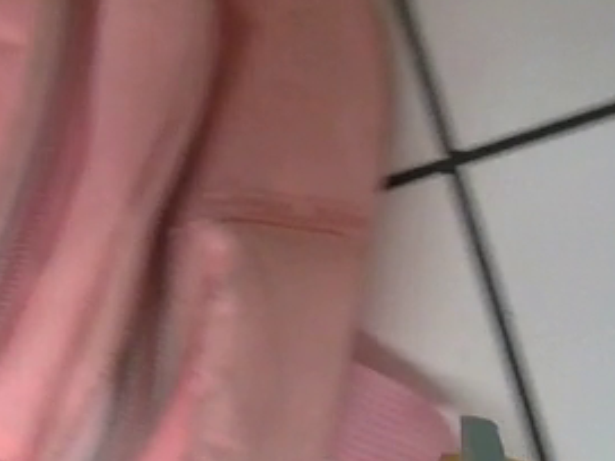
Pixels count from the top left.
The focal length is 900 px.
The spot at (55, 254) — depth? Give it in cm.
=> Roughly 18.1 centimetres from the viewpoint.
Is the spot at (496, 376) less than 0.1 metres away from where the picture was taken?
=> No
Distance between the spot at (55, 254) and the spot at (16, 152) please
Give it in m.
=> About 0.023 metres.
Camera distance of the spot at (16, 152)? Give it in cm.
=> It's 17.7 centimetres away.
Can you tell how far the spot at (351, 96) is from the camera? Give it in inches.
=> About 8.7 inches.
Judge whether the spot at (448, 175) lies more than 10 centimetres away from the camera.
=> Yes
